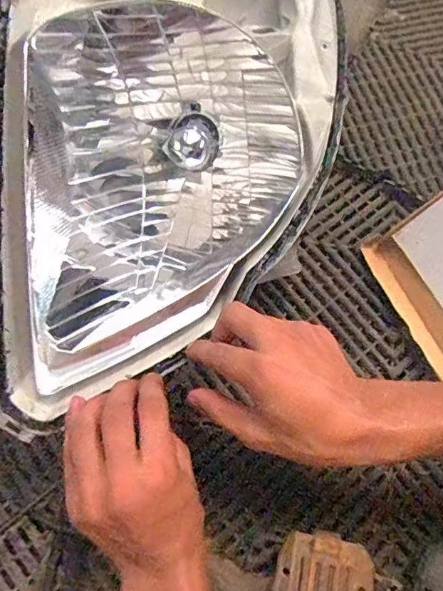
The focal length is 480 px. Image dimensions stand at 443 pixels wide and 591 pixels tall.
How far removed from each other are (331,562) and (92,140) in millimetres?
384

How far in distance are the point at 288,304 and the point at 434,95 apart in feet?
1.043

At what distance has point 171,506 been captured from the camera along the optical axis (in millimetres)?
309

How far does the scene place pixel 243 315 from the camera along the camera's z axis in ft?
1.110

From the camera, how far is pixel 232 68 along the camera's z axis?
40.3 centimetres

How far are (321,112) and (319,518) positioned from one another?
14.48 inches

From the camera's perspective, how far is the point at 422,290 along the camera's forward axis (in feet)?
1.546

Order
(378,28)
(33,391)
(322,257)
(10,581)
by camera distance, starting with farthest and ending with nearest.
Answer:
(378,28)
(322,257)
(10,581)
(33,391)

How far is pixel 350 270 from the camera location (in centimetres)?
50.0

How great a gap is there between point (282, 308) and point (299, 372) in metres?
0.186

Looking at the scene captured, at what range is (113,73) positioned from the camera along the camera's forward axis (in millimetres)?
393

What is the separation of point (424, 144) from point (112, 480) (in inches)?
18.75

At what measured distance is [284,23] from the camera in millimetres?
430

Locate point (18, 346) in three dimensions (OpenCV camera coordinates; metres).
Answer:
(-0.144, 0.036, 0.354)

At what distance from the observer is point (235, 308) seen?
1.131 ft

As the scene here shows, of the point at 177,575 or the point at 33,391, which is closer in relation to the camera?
the point at 177,575

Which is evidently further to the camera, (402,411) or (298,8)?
(298,8)

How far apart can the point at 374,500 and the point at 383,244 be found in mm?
254

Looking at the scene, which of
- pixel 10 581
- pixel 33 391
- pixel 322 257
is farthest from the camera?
pixel 322 257

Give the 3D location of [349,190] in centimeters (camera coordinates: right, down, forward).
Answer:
(14.6, -11.9, 52.8)

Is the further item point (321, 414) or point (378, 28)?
point (378, 28)

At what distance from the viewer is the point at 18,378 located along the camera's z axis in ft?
1.163

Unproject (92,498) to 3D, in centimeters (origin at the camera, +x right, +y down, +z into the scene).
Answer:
(-7.7, 12.4, 29.8)
